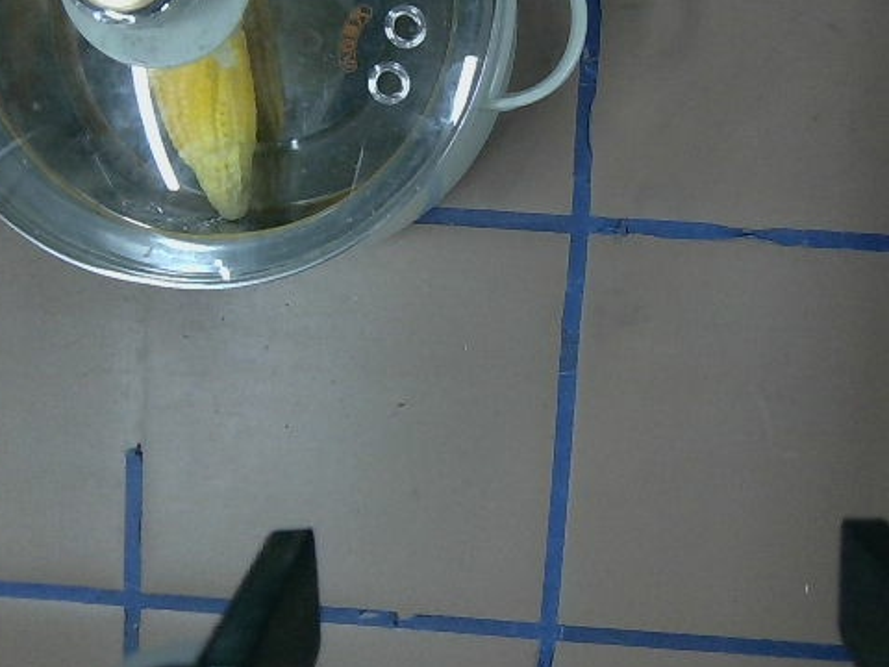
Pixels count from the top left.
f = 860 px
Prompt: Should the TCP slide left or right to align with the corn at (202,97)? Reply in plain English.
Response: My answer: left.

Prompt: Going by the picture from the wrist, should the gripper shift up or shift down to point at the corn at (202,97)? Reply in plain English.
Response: Up, as the camera sees it.

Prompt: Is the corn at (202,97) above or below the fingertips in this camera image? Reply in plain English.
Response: In the camera image, the corn at (202,97) is above the fingertips.

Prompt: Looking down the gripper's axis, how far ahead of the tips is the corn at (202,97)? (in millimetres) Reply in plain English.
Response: 230 millimetres ahead.

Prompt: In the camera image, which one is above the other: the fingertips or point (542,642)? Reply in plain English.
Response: In the camera image, the fingertips are above point (542,642).

